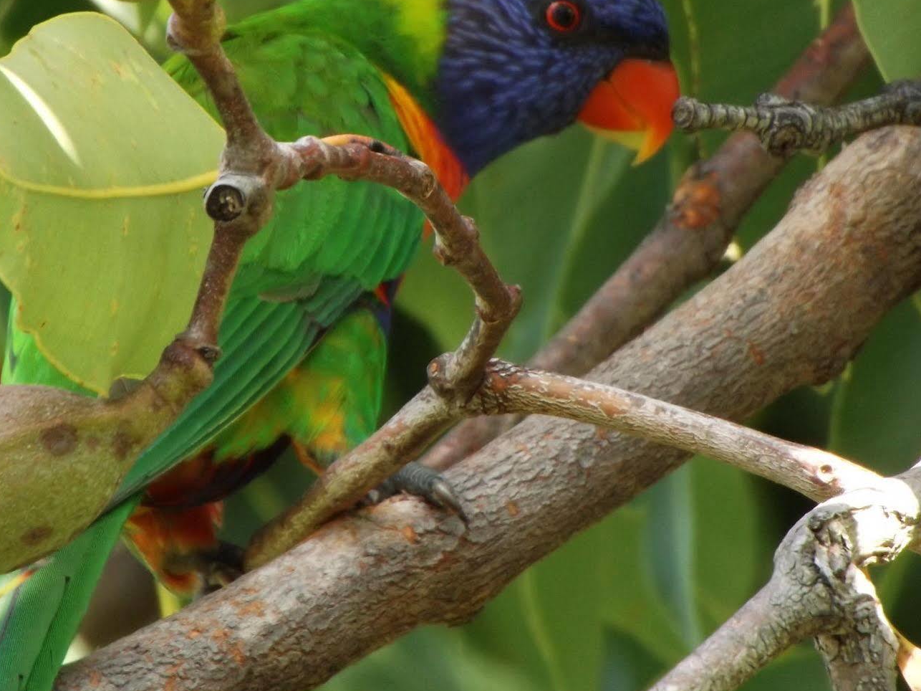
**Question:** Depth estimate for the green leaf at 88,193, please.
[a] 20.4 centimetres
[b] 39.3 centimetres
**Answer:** b

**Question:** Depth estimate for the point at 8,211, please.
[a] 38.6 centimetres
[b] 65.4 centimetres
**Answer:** a

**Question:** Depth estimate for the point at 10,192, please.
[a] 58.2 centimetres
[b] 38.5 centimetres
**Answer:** b

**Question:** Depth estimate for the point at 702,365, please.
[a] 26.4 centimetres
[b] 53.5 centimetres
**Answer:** b

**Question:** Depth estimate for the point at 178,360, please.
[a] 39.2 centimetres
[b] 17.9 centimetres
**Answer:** a

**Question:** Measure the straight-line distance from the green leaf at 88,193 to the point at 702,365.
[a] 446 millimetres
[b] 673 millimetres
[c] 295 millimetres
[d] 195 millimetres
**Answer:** d

